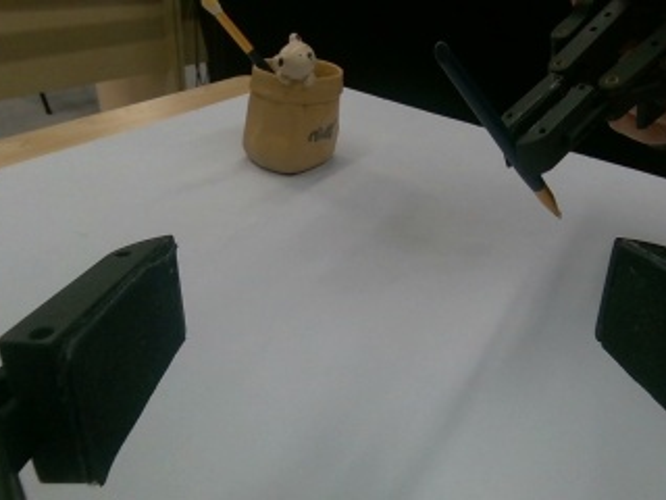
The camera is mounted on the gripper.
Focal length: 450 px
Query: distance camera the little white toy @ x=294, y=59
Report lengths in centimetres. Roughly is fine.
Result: 32cm
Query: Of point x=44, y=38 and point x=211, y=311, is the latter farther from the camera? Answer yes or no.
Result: No
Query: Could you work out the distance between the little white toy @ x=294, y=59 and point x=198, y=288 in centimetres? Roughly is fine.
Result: 18cm
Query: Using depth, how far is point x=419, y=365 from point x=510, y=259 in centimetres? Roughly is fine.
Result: 13cm
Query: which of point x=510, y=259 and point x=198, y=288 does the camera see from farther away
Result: Point x=510, y=259
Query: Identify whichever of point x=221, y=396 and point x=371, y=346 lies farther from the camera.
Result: Point x=371, y=346
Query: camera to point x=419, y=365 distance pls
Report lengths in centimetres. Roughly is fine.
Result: 22cm
